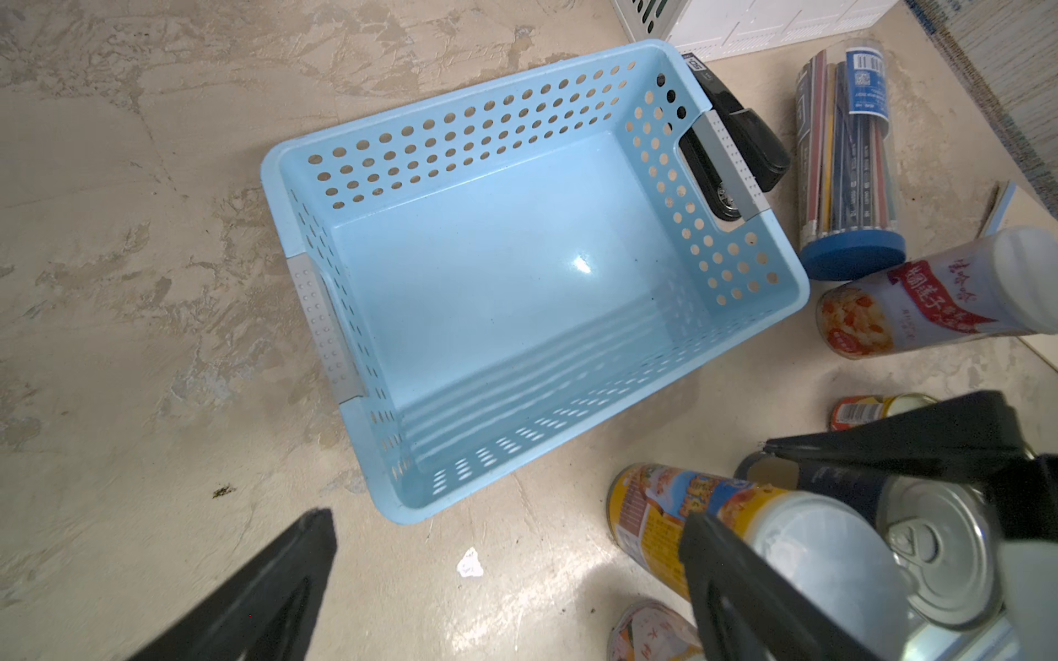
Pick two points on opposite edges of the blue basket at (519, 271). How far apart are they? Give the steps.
True span ~ 29.2 cm
Edge pixels: (317, 344), (752, 179)
Apparent span = sqrt((752 - 317)**2 + (344 - 179)**2) = 465 px
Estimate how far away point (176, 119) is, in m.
0.285
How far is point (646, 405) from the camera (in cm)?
29.6
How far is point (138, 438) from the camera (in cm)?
23.7
